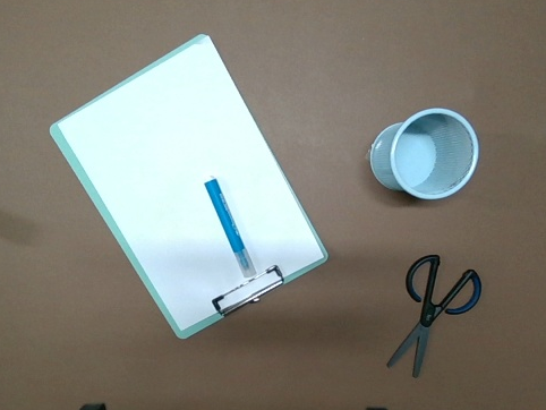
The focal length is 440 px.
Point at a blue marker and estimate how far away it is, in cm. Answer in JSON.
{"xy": [212, 186], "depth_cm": 52.6}
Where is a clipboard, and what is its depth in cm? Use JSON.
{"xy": [144, 146], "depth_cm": 52.9}
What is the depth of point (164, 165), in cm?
53.3
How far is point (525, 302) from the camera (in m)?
0.565
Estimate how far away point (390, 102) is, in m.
0.524
